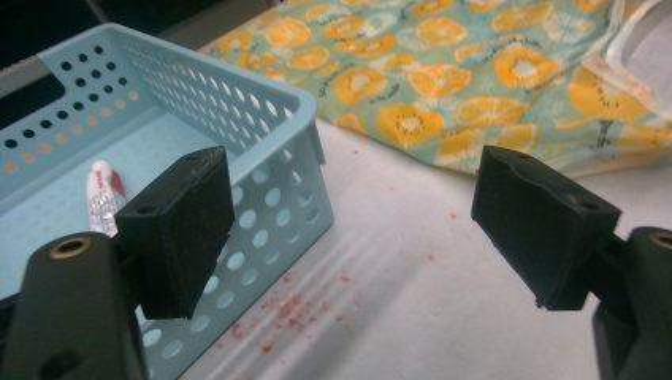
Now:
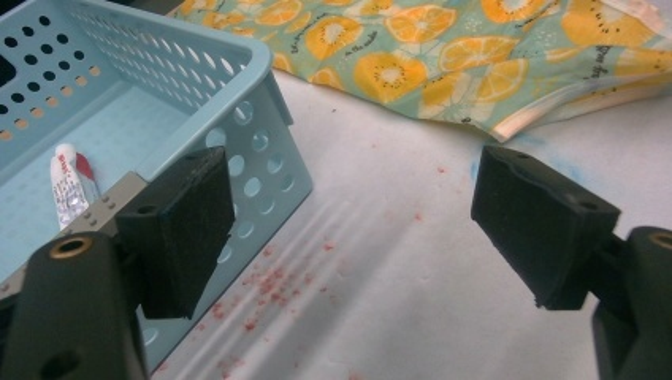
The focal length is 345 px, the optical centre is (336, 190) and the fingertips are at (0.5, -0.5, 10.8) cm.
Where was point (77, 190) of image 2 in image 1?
[111, 205]
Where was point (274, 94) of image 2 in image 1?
[313, 137]
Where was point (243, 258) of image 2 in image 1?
[264, 283]
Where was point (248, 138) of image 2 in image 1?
[286, 173]
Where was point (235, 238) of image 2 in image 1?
[261, 262]
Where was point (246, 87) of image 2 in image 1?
[294, 132]
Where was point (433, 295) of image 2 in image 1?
[443, 332]
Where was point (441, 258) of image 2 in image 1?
[451, 298]
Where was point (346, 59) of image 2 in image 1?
[370, 106]
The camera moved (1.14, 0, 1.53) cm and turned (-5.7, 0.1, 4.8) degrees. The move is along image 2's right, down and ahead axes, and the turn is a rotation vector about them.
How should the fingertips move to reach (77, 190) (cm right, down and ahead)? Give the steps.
In image 1: (111, 205)
Lens distortion: small
With the camera's turn undone = (111, 205) rotated by (5.7, -0.1, -4.8) degrees = (111, 189)
Parallax in x = 111 − 77 = 34 px
Pixels from centre = 111 − 336 = -225 px
Depth = (focal length × move right − pixels from centre × move ahead) ÷ parallax = (345 × 1.14 − (-225) × 1.53) ÷ 34 = (393.3 − (-344.25)) ÷ 34 = 737.55 ÷ 34 = 21.7 cm
Right of the camera ≈ -16.5 cm
Down from the camera ≈ 0.0 cm
Offset = (right, down, depth) − fingertips = (-16.5, 0.0, 21.7) − (0.5, -0.5, 10.8) = (-17.0, 0.5, 10.9) cm
Between the fingers? no
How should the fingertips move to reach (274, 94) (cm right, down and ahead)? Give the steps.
In image 1: (313, 137)
Lens distortion: small
With the camera's turn undone = (313, 137) rotated by (5.7, -0.1, -4.8) degrees = (306, 103)
Parallax in x = 306 − 274 = 32 px
Pixels from centre = 306 − 336 = -30 px
Depth = (focal length × move right − pixels from centre × move ahead) ÷ parallax = (345 × 1.14 − (-30) × 1.53) ÷ 32 = (393.3 − (-45.9)) ÷ 32 = 439.2 ÷ 32 = 13.7 cm
Right of the camera = (x − centre x) × depth ÷ focal length = (274 − 336) × 13.7 ÷ 345 = -2.5 cm
Down from the camera = (y − centre y) × depth ÷ focal length = (94 − 190) × 13.7 ÷ 345 = -3.8 cm
Offset = (right, down, depth) − fingertips = (-2.5, -3.8, 13.7) − (0.5, -0.5, 10.8) = (-3.0, -3.3, 2.9) cm
Between the fingers? no
